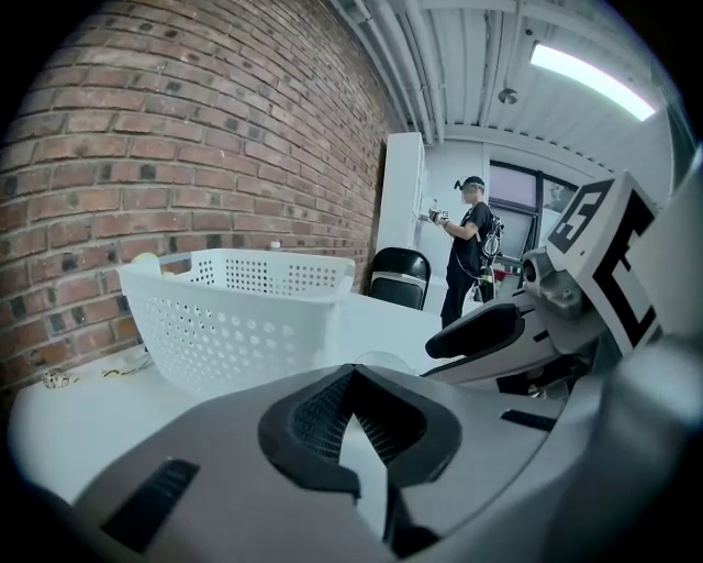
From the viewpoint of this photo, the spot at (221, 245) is 0.400m away.
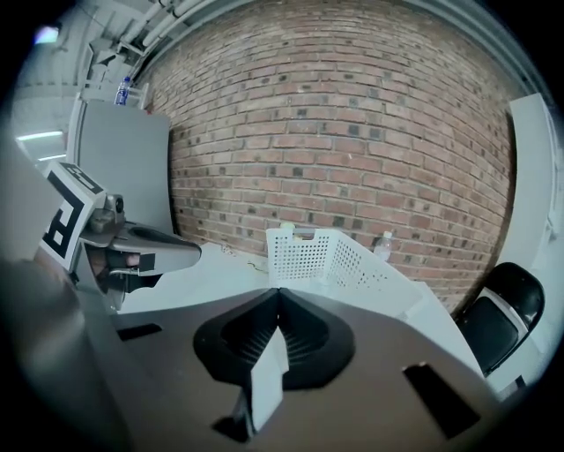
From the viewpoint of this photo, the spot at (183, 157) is 0.633m away.
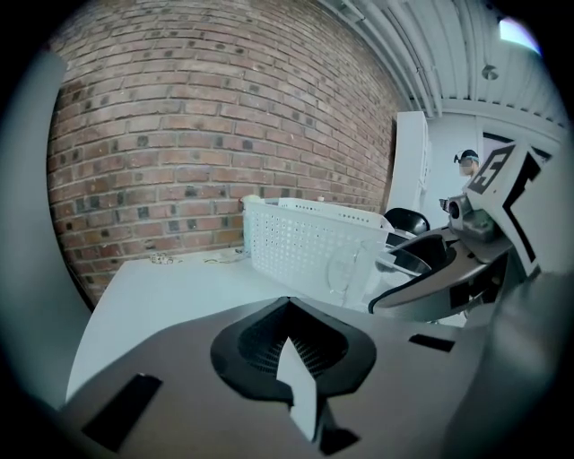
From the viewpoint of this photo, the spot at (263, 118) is 0.429m away.
